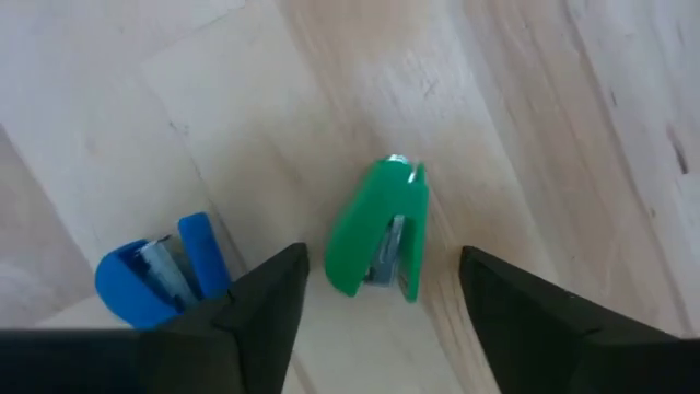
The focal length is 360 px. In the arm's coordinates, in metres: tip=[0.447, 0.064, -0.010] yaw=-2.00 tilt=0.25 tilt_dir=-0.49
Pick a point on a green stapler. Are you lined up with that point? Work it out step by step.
Green stapler: pixel (381, 229)
Spot straight below the gripper: (387, 260)
Gap right in the image ~ -0.004 m
Gap up in the image ~ 0.014 m
Image right, in the arm's axes = (cos(yaw), sin(yaw)) = (cos(-2.00), sin(-2.00)) = (-0.416, -0.909)
Image up, in the arm's axes = (-sin(yaw), cos(yaw)) = (0.909, -0.416)
Move = gap right * image right + gap up * image up = -0.004 * (-0.416, -0.909) + 0.014 * (0.909, -0.416) = (0.014, -0.002) m
Target = tip + move = (0.447, 0.064) + (0.014, -0.002) = (0.461, 0.062) m
Distance to move = sqrt(0.014**2 + (-0.002)**2) = 0.014 m
Lined up (within 0.02 m)? 0.014 < 0.02, so yes
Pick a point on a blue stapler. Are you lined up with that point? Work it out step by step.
Blue stapler: pixel (159, 271)
Spot straight below the gripper: (387, 260)
Gap right in the image ~ -0.061 m
Gap up in the image ~ 0.002 m
Image right, in the arm's axes = (cos(yaw), sin(yaw)) = (cos(-2.00), sin(-2.00)) = (-0.416, -0.909)
Image up, in the arm's axes = (-sin(yaw), cos(yaw)) = (0.909, -0.416)
Move = gap right * image right + gap up * image up = -0.061 * (-0.416, -0.909) + 0.002 * (0.909, -0.416) = (0.027, 0.055) m
Target = tip + move = (0.447, 0.064) + (0.027, 0.055) = (0.474, 0.119) m
Distance to move = sqrt(0.027**2 + 0.055**2) = 0.061 m
Lined up (within 0.02 m)? 0.061 >= 0.02, so no
